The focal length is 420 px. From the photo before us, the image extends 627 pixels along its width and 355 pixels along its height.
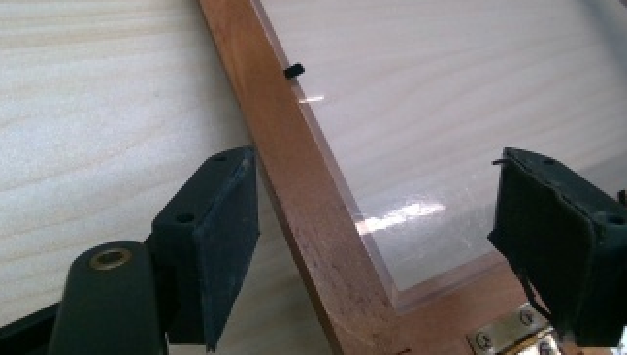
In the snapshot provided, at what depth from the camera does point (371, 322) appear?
0.10 m

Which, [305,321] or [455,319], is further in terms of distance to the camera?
[305,321]

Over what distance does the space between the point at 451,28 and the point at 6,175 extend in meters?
0.19

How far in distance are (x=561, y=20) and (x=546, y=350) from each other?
0.21 meters

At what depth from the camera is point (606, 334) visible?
0.07 metres

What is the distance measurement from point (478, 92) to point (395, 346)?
0.14 m

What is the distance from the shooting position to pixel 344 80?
0.18 metres

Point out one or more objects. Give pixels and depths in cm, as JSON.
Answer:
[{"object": "glazed lid", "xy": [292, 152], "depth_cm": 12.2}, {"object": "brass hinge", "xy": [513, 348], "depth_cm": 10.6}]

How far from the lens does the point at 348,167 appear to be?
0.544 feet

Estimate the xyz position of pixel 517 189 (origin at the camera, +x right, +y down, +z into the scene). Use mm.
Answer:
(44, 3, 87)

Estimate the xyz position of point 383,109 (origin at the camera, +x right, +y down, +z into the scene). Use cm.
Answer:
(3.0, -2.9, 17.9)

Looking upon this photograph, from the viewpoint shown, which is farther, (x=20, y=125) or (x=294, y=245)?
(x=20, y=125)

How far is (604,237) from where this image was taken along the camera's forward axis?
0.06 metres

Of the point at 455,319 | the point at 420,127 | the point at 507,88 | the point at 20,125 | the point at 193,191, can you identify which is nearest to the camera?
the point at 193,191

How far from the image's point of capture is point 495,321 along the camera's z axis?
0.358ft

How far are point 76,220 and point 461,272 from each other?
0.378 ft

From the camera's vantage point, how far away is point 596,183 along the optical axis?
0.669 feet

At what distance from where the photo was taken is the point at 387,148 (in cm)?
17.4
